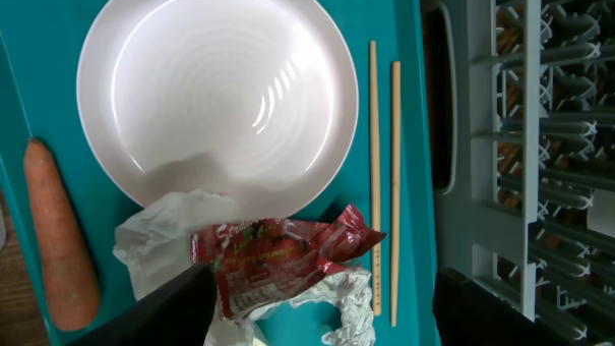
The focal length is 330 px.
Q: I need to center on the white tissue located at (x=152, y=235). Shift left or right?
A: left
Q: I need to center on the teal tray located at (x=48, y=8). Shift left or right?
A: left
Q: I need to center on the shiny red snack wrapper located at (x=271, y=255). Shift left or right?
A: left
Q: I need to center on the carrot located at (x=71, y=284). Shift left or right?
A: left
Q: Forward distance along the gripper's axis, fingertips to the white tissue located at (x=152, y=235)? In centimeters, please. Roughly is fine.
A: 11 centimeters
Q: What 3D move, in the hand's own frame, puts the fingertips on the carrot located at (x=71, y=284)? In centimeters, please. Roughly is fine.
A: 17 centimeters to the left, 9 centimeters down, 9 centimeters forward
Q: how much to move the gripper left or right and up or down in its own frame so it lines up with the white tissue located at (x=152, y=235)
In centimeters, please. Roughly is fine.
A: 12 centimeters to the left, 7 centimeters down
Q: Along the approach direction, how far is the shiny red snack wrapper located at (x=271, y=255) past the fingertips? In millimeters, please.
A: 111 millimeters
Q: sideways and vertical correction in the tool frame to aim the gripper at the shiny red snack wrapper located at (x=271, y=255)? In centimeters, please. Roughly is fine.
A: 4 centimeters to the left, 9 centimeters down
